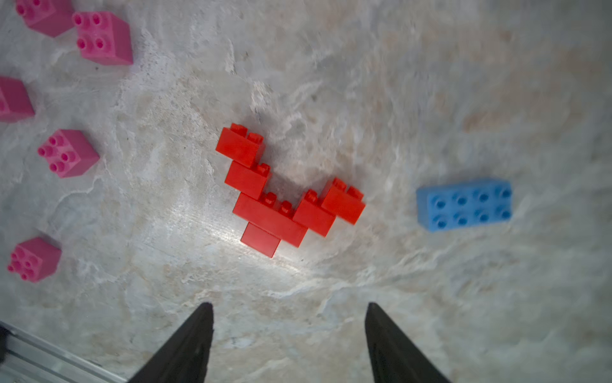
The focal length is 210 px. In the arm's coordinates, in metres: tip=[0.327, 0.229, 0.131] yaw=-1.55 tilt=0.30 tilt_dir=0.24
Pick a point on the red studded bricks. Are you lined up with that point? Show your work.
Red studded bricks: at (275, 205)
Spot straight below the gripper: (302, 234)
Offset right in the image: about -0.025 m
Offset up in the image: about 0.022 m
Image right, in the arm's axes = (cos(yaw), sin(yaw)) = (cos(-1.55), sin(-1.55)) = (0.021, -1.000)
Image up, in the arm's axes = (-sin(yaw), cos(yaw)) = (1.000, 0.021)
Move = offset right * image right + offset up * image up = -0.025 * (0.021, -1.000) + 0.022 * (1.000, 0.021) = (0.021, 0.025) m
Target = tip + move = (0.327, 0.229) + (0.021, 0.025) = (0.348, 0.254) m
Length of the move = sqrt(0.021^2 + 0.025^2) = 0.033 m
Lined up (within 0.02 m)? 0.033 >= 0.02, so no
